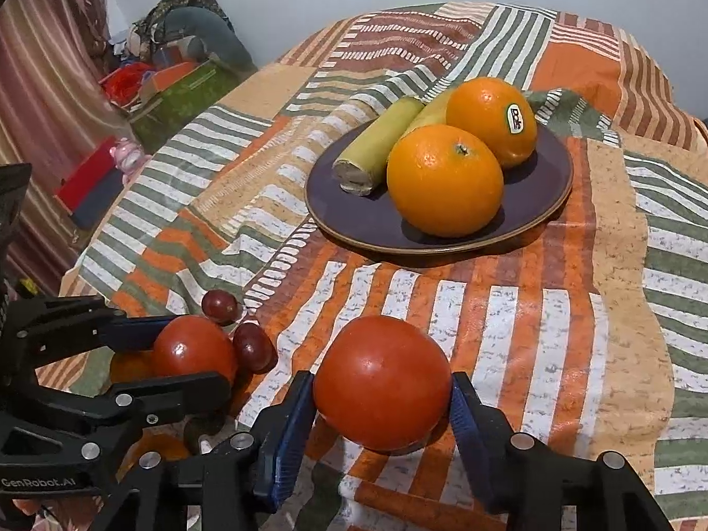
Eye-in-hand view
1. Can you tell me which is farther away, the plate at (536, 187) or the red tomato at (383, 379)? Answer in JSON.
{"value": "plate"}
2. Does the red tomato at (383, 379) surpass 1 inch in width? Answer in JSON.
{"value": true}
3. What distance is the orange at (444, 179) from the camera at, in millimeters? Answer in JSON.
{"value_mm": 144}
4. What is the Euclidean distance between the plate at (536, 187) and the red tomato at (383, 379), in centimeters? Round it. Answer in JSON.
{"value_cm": 15}
